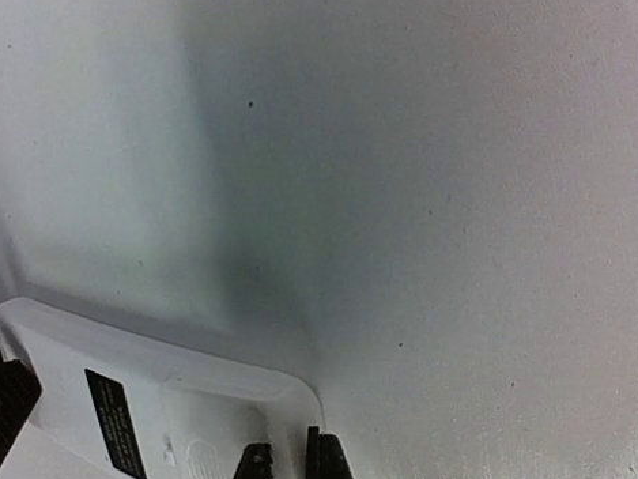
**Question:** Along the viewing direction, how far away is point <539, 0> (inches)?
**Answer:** It's roughly 2.6 in from the lens.

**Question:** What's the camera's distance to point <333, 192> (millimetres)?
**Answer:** Point <333, 192> sits about 93 mm away.

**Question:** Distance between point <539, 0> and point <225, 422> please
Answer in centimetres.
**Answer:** 10.4 cm

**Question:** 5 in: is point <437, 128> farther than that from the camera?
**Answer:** No.

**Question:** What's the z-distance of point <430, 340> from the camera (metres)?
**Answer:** About 0.091 m.

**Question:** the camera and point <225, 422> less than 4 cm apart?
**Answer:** No.

